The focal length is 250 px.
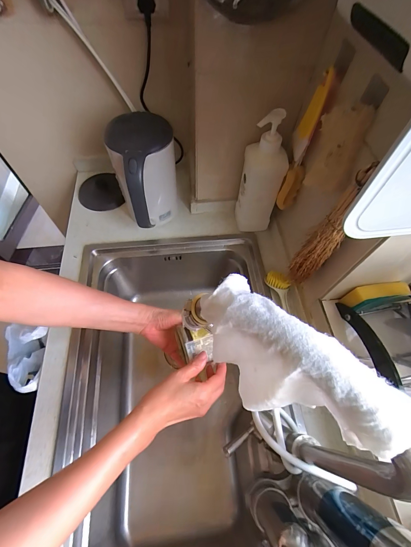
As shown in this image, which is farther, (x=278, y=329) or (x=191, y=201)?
(x=191, y=201)

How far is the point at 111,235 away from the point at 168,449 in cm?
55.1

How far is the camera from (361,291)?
1.463ft

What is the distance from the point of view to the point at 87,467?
279 millimetres

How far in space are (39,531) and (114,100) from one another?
713mm

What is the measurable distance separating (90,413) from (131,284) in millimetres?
326

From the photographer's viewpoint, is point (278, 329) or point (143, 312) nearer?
point (278, 329)

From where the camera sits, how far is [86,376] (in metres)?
0.511

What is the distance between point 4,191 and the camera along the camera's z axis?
172.8 cm

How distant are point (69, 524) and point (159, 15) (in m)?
0.765

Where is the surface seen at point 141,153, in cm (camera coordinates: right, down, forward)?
(-11.6, -21.6, 45.6)

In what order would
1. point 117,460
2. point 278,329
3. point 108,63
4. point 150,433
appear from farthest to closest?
point 108,63
point 150,433
point 117,460
point 278,329

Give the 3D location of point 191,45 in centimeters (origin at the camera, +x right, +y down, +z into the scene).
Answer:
(-2.6, -43.7, 48.6)

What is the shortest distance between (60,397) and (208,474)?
0.371m

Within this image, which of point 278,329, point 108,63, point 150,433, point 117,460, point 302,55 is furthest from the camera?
point 108,63

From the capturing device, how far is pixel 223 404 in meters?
0.679

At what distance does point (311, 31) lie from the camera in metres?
0.410

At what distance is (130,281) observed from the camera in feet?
2.293

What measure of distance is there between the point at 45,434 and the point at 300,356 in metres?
0.510

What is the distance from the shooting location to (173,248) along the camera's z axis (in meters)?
0.644

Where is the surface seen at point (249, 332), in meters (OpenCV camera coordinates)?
(0.030, 0.041, 0.175)

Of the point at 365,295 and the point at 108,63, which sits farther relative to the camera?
the point at 108,63

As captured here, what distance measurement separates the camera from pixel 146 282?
0.723 m
